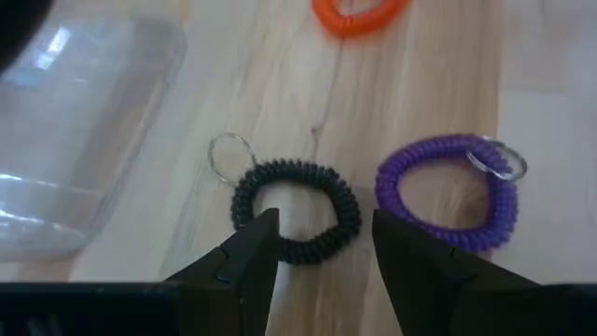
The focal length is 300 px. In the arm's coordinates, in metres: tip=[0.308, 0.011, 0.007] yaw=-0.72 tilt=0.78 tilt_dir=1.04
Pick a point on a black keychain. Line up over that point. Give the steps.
Black keychain: pixel (296, 210)
Spot straight below the gripper: (333, 234)
Gap right in the picture ≈ -0.018 m
Gap up in the picture ≈ 0.012 m
Picture right, in the arm's axes = (cos(yaw), sin(yaw)) = (cos(-0.72), sin(-0.72)) = (0.752, -0.659)
Picture up, in the arm's axes = (-sin(yaw), cos(yaw)) = (0.659, 0.752)
Move = gap right × picture right + gap up × picture up = -0.018 × (0.752, -0.659) + 0.012 × (0.659, 0.752) = (-0.006, 0.021) m
New position = tip + move = (0.308, 0.011) + (-0.006, 0.021) = (0.302, 0.032) m
Distance to move = √((-0.006)² + 0.021²) = 0.022 m
Lined up to begin with (within 0.02 m)? 0.022 ≥ 0.02, so no
